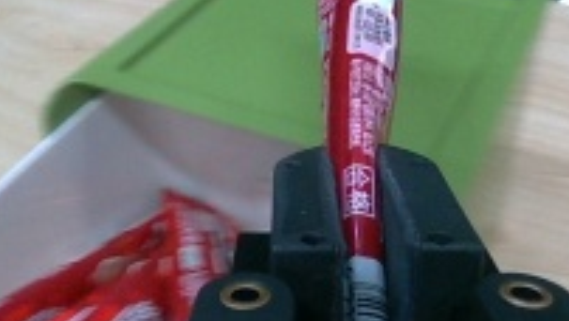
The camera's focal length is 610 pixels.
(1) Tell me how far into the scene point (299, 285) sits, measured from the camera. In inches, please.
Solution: 3 in
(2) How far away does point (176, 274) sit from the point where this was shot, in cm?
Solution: 22 cm
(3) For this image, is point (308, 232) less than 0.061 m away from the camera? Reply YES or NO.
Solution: NO
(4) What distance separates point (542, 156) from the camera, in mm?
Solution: 349 mm
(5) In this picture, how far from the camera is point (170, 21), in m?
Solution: 0.24 m
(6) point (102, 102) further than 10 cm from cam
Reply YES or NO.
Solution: YES
